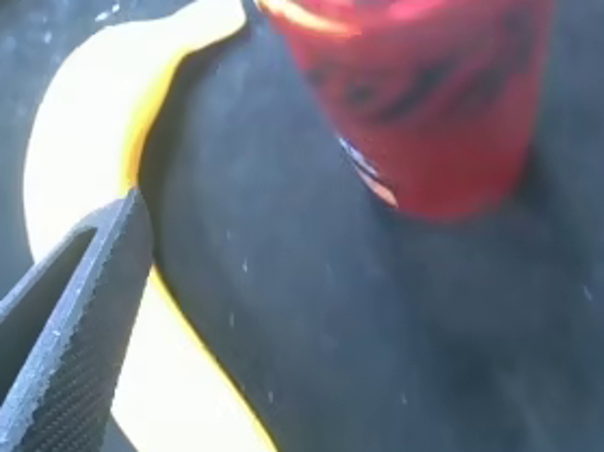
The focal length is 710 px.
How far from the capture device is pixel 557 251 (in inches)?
8.54

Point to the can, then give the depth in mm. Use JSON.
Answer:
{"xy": [408, 22], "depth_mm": 101}

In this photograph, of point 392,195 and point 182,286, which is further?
point 182,286

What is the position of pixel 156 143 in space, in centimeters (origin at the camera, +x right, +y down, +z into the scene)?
(-5.2, -3.0, 26.1)

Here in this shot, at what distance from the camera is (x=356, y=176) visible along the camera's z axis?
23.9 cm

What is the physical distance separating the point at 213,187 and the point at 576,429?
145mm

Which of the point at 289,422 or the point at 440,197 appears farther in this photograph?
the point at 289,422

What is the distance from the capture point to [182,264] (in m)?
0.249

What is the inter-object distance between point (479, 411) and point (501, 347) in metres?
0.021

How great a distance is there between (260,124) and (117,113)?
0.158ft

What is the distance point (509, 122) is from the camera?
0.161 m

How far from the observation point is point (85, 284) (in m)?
0.103

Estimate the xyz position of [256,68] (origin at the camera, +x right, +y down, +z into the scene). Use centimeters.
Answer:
(-1.6, -5.6, 25.7)

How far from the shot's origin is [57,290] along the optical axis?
102mm

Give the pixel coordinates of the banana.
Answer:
(150,295)

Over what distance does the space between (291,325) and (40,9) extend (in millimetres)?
162

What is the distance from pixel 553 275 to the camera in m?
0.216

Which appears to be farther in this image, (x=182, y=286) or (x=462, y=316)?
(x=182, y=286)

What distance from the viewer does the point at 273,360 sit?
0.234 m
